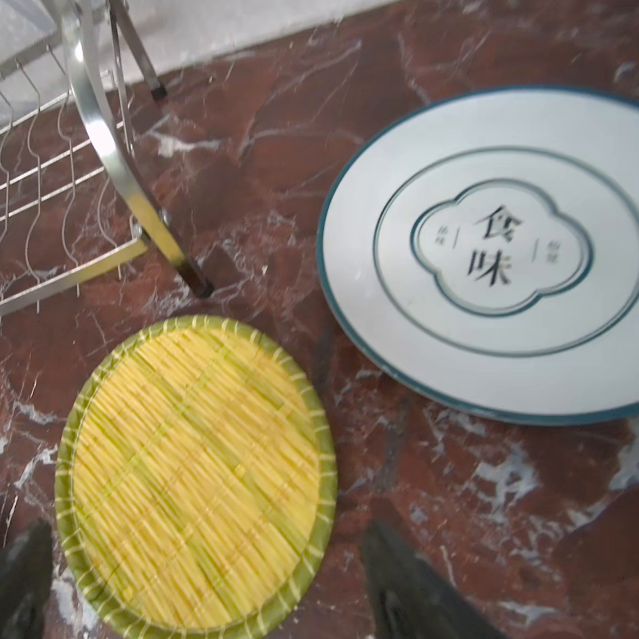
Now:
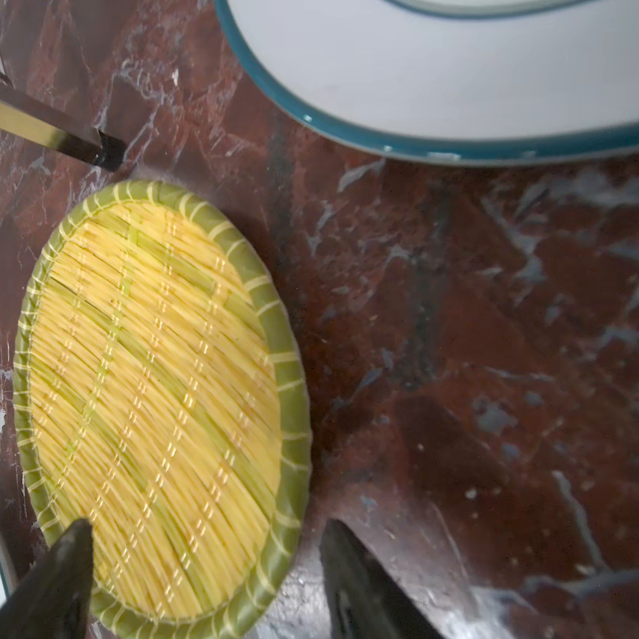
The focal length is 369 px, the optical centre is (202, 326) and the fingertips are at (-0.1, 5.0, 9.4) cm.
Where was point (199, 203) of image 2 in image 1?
[287, 357]
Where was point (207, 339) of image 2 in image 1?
[266, 434]
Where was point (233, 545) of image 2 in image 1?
[264, 572]
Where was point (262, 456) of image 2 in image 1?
[298, 514]
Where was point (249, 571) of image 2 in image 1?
[279, 587]
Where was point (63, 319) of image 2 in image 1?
[134, 384]
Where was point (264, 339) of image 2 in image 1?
[314, 445]
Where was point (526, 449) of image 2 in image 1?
[430, 533]
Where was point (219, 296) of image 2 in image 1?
[284, 411]
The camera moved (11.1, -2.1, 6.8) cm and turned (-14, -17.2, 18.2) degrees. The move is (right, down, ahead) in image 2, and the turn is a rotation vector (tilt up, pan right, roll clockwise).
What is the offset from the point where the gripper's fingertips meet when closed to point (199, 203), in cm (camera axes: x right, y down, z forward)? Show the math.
Same point in image 1: (287, 357)
Lens distortion: small
Without the rotation = (287, 357) rotated by (14, 17.2, -18.2) degrees = (409, 213)
Parallax in x = 409 - 199 = 210 px
Pixels from centre = 409 - 202 = 207 px
Depth = (focal length * move right - pixels from centre * move ahead) / parallax = (369 * 11.1 - 207 * 6.8) / 210 = (4095.9 - 1407.6) / 210 = 2688.3 / 210 = 12.8 cm
Right of the camera ≈ -0.1 cm
Down from the camera ≈ -4.0 cm
Offset = (right, down, depth) - fingertips = (-0.1, -4.0, 12.8) - (-0.1, 5.0, 9.4) = (0.0, -9.0, 3.4) cm
Would closing now pinch that exact spot? no
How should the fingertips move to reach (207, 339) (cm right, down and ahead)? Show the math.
Same point in image 1: (266, 434)
Lens distortion: small
Without the rotation = (266, 434) rotated by (14, 17.2, -18.2) degrees = (404, 303)
Parallax in x = 404 - 207 = 197 px
Pixels from centre = 404 - 202 = 202 px
Depth = (focal length * move right - pixels from centre * move ahead) / parallax = (369 * 11.1 - 202 * 6.8) / 197 = (4095.9 - 1373.6) / 197 = 2722.3 / 197 = 13.8 cm
Right of the camera = (x - centre x) * depth / focal length = (207 - 202) * 13.8 / 369 = 0.2 cm
Down from the camera = (y - centre y) * depth / focal length = (339 - 326) * 13.8 / 369 = 0.5 cm
Offset = (right, down, depth) - fingertips = (0.2, 0.5, 13.8) - (-0.1, 5.0, 9.4) = (0.3, -4.5, 4.4) cm
Would closing now pinch that exact spot? no
